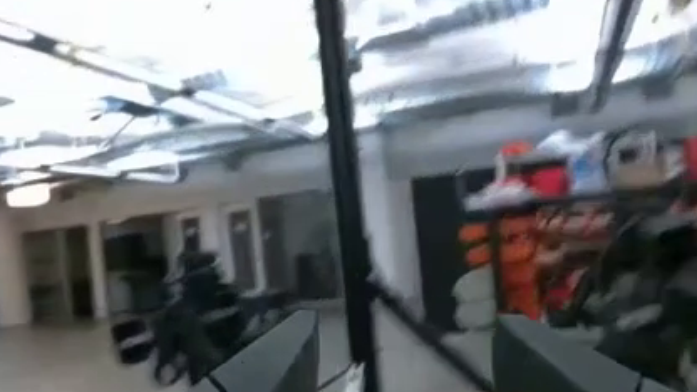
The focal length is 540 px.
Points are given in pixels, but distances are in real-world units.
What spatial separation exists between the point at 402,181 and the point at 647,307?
14.565 feet

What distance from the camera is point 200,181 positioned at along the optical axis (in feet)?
17.879

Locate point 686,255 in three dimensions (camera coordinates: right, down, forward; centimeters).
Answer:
(34.2, 6.1, 54.1)

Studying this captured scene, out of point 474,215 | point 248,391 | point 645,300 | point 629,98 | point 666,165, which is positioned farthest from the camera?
point 629,98

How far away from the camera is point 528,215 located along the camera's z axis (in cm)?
245.7

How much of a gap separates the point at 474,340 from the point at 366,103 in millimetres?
2741

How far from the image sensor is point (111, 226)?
18.108 ft

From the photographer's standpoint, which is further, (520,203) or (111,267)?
(111,267)

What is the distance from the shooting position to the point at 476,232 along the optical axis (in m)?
2.792

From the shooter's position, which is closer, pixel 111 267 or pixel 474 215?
pixel 474 215

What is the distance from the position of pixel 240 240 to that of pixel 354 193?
472.1cm

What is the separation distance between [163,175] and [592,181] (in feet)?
14.270

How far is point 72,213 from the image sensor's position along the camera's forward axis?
18.208ft

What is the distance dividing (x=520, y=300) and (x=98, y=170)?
14.877ft

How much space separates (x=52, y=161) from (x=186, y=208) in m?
1.416

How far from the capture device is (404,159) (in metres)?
4.962

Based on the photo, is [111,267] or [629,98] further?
[111,267]

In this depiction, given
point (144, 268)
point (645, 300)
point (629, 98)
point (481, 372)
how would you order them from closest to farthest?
point (645, 300)
point (481, 372)
point (629, 98)
point (144, 268)

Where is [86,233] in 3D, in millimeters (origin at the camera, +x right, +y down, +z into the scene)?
(-2689, 393, 5521)

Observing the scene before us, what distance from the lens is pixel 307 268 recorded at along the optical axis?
5246 mm

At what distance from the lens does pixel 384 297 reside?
766mm

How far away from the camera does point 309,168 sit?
17.399 ft

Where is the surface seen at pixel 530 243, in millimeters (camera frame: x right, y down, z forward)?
(833, 222, 2470)
